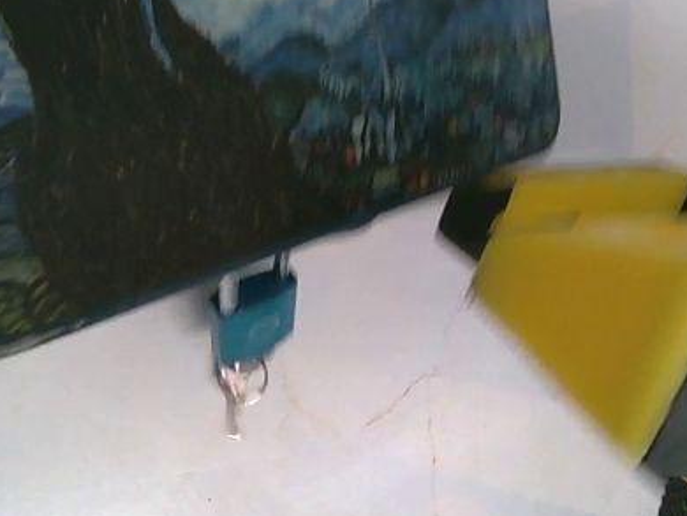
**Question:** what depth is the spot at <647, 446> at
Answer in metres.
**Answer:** 0.107 metres

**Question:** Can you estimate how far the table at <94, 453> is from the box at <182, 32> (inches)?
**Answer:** 4.6 inches

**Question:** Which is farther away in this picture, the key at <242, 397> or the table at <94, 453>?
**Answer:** The key

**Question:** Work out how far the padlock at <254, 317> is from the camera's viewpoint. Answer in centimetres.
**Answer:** 18.2 centimetres

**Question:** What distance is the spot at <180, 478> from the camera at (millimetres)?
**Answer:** 198 millimetres

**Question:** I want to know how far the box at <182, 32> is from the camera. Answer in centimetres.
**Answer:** 11.1 centimetres

